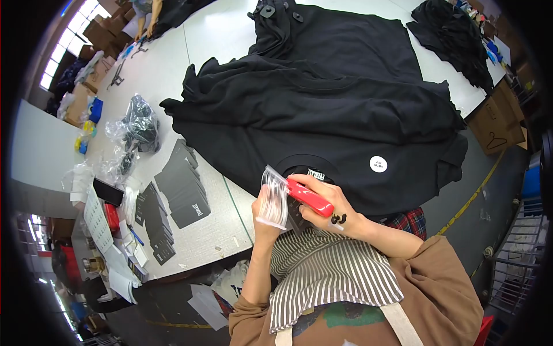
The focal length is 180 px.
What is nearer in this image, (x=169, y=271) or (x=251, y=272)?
(x=251, y=272)

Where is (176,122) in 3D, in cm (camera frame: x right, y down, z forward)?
(-29.7, -14.2, 41.0)

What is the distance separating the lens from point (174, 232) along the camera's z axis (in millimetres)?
456

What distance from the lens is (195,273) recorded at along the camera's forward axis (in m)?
1.216

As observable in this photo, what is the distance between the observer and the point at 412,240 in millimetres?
282

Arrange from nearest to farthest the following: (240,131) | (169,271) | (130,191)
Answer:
(240,131) → (169,271) → (130,191)

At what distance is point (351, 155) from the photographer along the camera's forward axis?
34.9 cm

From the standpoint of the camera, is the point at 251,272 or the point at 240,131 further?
the point at 240,131

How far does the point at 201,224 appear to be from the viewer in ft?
1.454

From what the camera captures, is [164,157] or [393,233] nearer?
[393,233]

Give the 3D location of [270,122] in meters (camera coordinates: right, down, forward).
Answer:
(-0.030, -0.115, 0.382)

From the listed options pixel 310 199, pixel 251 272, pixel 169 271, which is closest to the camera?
pixel 310 199

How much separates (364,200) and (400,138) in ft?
0.553

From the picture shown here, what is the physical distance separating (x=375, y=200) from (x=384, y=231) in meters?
0.067

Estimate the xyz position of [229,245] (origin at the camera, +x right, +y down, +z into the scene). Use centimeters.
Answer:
(-14.1, 18.6, 42.1)

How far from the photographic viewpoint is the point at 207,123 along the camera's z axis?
39.7cm

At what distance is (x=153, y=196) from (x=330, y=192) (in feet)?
1.803

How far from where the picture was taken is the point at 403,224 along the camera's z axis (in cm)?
58.1

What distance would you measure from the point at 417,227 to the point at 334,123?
1.989 feet

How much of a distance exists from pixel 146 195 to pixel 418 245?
0.802 metres

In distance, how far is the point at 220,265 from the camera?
1220 mm

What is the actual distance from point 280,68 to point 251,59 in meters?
0.076

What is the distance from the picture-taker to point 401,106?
0.310 metres
